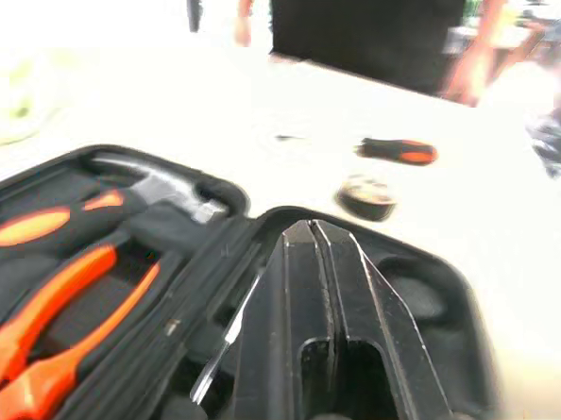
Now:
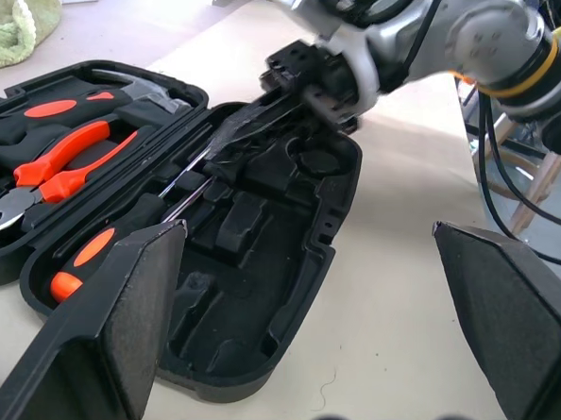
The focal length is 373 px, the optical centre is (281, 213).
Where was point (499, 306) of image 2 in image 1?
on the gripper
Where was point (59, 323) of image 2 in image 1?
on the gripper
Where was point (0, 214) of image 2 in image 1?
out of view
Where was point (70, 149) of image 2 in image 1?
[54, 306]
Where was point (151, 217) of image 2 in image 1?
out of view
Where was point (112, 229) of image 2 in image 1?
out of view
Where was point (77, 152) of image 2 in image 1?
[66, 307]
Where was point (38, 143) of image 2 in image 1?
[3, 297]
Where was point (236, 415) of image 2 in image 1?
out of view
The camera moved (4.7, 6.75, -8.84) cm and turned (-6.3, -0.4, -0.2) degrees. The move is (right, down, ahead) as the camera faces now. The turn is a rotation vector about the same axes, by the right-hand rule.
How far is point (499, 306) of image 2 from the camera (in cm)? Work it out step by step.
In image 1: it moves with the camera, so can't triangulate
Depth ≈ 7.4 cm
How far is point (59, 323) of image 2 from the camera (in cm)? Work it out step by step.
In image 1: it moves with the camera, so can't triangulate
Depth ≈ 5.9 cm
